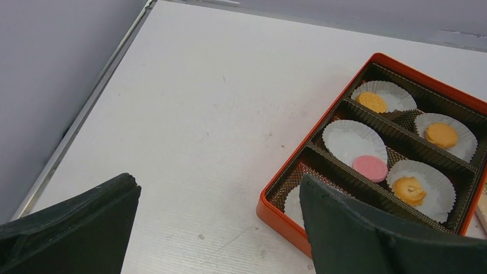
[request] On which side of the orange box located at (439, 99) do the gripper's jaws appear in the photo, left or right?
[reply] left
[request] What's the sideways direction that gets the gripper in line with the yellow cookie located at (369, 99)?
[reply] right
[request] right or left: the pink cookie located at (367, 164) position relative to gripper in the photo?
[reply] right
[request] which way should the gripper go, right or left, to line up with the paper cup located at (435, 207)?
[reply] right
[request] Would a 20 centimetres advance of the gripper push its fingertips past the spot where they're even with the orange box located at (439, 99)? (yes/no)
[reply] No.
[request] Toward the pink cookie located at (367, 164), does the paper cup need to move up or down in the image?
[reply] up
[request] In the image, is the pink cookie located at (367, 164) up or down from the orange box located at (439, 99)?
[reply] down
